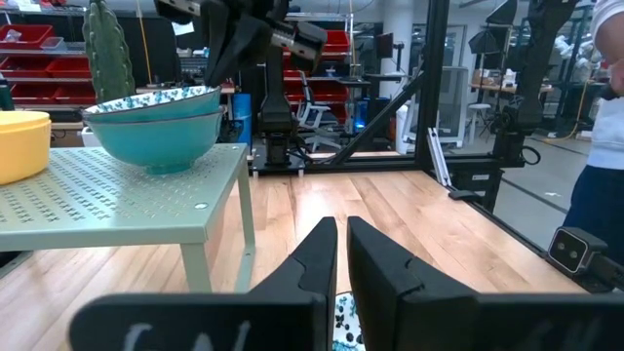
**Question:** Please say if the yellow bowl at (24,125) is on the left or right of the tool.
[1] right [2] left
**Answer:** 2

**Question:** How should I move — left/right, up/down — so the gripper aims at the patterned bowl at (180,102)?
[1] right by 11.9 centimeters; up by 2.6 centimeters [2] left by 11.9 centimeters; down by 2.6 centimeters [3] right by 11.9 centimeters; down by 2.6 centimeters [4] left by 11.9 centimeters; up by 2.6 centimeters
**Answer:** 4

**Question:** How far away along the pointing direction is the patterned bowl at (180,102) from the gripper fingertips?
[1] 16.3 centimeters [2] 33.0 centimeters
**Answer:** 1

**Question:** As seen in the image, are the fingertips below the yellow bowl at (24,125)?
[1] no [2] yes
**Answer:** 2

